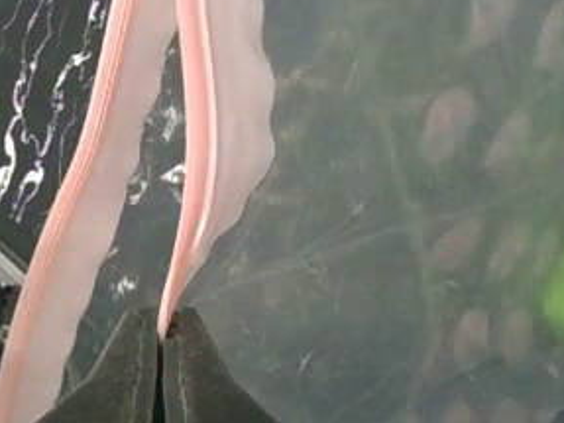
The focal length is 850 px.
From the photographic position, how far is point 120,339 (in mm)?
122

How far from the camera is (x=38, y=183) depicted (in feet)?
2.191

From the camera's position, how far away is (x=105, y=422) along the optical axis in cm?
9.0

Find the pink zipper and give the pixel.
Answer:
(211, 67)

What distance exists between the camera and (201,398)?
0.099 meters

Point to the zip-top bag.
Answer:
(458,126)

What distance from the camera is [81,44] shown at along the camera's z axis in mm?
648

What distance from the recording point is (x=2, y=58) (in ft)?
2.327
